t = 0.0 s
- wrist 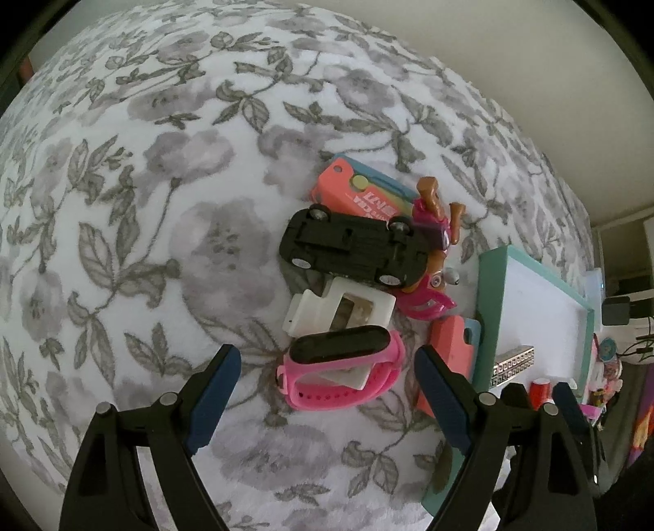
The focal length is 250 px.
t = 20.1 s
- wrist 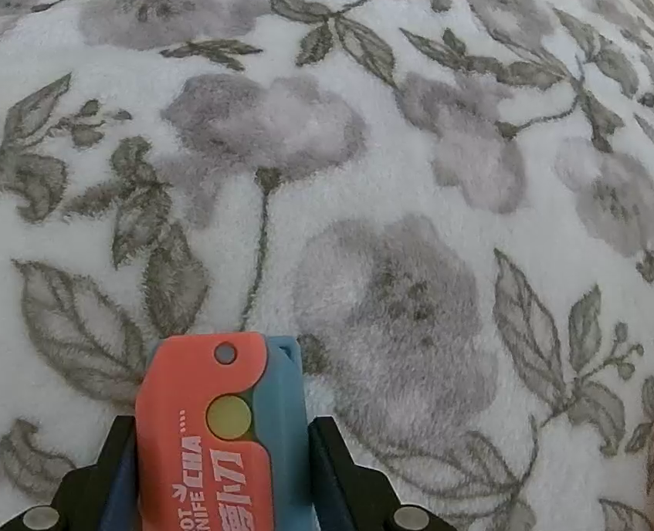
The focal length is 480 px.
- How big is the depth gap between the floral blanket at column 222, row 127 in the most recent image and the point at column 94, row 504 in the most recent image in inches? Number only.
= 9.7
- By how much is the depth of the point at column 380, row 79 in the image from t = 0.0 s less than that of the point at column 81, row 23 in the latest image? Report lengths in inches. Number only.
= 5.8
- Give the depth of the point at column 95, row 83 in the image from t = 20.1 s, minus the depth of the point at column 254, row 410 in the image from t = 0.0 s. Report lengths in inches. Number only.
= 7.3
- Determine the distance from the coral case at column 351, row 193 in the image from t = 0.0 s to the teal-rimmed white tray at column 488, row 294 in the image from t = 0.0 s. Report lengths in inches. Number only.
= 4.8
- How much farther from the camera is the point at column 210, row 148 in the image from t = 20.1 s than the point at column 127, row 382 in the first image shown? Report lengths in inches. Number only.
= 8.1
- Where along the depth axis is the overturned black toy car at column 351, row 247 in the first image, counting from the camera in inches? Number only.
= 4.7
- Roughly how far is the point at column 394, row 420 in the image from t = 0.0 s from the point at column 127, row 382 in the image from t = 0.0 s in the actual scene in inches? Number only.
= 6.7
